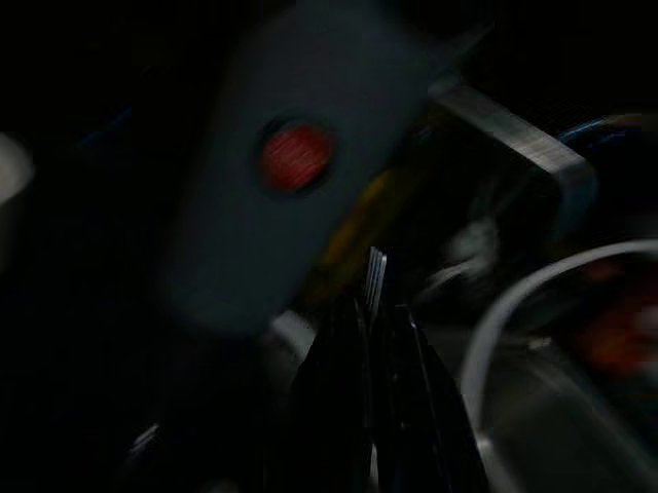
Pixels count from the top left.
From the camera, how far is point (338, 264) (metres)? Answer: 0.398 m
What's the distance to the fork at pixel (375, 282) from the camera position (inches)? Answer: 4.0 in
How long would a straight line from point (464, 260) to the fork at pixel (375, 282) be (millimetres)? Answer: 410 mm
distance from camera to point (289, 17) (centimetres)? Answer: 20.6 cm
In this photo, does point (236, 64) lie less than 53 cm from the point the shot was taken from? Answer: yep
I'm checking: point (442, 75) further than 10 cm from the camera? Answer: yep
